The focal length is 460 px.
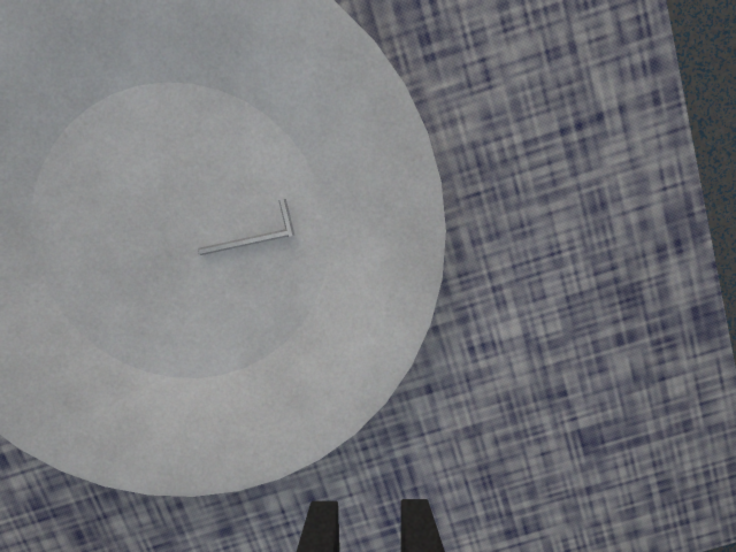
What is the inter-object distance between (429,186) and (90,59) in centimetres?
14.7

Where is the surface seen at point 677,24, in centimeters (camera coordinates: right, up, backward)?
(13.3, 10.8, -19.5)

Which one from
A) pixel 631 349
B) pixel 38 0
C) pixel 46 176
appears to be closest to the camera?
pixel 38 0

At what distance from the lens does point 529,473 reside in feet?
0.75

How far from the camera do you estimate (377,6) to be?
0.19 metres

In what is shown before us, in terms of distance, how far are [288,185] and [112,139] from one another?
77 millimetres

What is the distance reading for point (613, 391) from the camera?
0.725 ft

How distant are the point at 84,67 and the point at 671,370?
294mm

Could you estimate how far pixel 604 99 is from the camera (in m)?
0.20

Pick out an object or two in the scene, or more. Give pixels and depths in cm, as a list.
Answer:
- plate (182, 173): 19.7 cm
- hex key (255, 238): 19.9 cm

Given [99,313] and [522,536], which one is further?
[522,536]

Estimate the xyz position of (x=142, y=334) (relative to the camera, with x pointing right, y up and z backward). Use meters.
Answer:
(-0.103, -0.027, -0.209)

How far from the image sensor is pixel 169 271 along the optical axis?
8.03 inches

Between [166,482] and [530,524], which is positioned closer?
[166,482]

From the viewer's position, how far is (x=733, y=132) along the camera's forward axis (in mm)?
203

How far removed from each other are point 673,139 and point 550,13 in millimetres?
78

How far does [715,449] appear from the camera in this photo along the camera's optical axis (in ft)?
0.74

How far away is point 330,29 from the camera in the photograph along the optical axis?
174 millimetres
